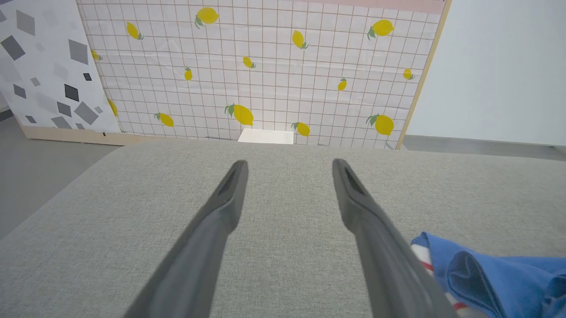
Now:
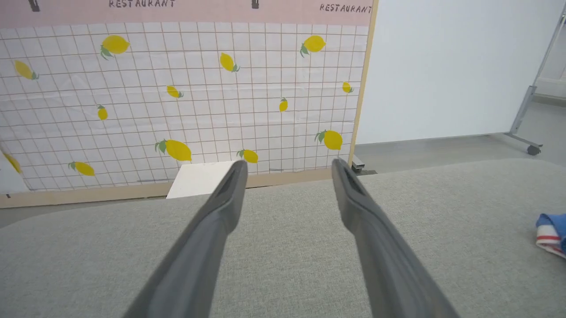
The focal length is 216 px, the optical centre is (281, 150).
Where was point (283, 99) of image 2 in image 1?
[343, 79]
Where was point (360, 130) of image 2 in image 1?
[413, 119]
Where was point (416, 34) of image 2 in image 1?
[491, 27]
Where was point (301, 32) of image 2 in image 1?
[371, 16]
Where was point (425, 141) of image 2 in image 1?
[480, 142]
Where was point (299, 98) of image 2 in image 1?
[358, 80]
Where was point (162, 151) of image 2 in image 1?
[230, 114]
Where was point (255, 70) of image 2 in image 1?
[322, 49]
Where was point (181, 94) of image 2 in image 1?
[254, 65]
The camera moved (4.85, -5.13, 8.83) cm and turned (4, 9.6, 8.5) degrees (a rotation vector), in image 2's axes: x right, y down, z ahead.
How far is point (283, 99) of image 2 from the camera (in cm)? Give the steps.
In image 1: (343, 79)
Lens distortion: small
With the camera's turn undone = (343, 79) rotated by (-4, -9.6, -8.5) degrees = (295, 92)
Disparity in x = 295 − 283 = 12 px
Pixels from centre = 295 − 281 = 14 px
Depth = (focal length × move right − pixels from centre × move ahead) ÷ disparity = (216 × 4.85 − 14 × 8.83) ÷ 12 = (1047.6 − 123.62) ÷ 12 = 923.98 ÷ 12 = 77.0 cm
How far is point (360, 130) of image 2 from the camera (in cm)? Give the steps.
In image 1: (413, 119)
Lens distortion: small
With the camera's turn undone = (413, 119) rotated by (-4, -9.6, -8.5) degrees = (362, 121)
Disparity in y = 121 − 130 = -9 px, too small to triangulate
Depth ≈ 108.0 cm
